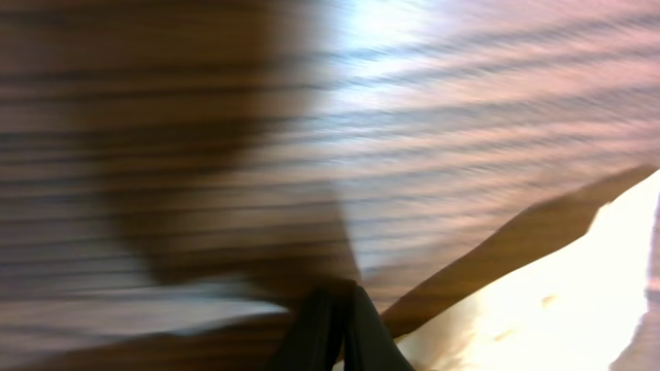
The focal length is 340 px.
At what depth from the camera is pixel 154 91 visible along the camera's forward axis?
6.6cm

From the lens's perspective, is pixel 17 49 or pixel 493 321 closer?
pixel 17 49

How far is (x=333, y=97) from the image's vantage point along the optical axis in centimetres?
7.3

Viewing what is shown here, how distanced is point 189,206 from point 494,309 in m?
0.090

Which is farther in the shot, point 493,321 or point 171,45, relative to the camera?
point 493,321

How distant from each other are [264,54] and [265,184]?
0.094ft

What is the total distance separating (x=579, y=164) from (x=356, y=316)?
0.075 metres

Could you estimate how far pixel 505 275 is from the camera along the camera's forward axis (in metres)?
0.100

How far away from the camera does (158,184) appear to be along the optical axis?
0.074 m

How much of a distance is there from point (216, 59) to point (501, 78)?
6.4 cm

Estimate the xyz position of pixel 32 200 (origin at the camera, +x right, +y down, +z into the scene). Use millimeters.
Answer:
(-63, 3, 70)

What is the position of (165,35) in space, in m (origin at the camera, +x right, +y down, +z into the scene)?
(-0.031, -0.028, 0.063)

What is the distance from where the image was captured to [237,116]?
0.071 metres

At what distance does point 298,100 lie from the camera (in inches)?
2.83

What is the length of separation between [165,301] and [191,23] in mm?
67

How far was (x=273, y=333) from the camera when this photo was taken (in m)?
0.097

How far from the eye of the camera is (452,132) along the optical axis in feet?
0.267

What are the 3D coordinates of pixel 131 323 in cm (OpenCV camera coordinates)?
(-5.2, 3.6, 8.7)

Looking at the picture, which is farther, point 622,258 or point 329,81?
point 622,258

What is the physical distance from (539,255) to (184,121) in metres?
0.105

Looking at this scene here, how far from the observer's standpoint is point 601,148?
92mm
